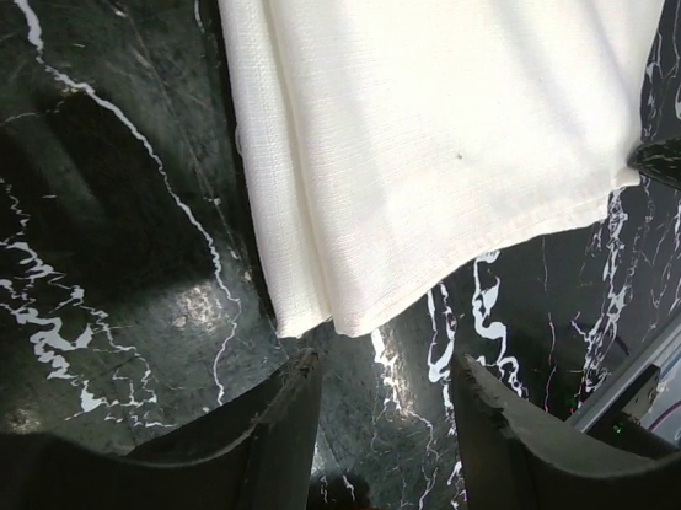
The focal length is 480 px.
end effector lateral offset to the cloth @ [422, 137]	12 millimeters right.
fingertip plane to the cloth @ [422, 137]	94 millimeters.
